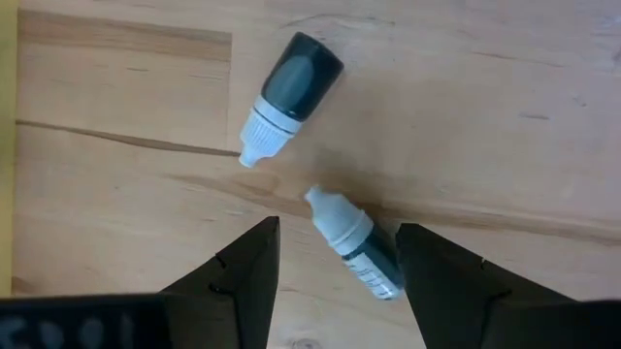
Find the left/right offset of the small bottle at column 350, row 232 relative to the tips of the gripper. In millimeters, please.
right: 3 mm
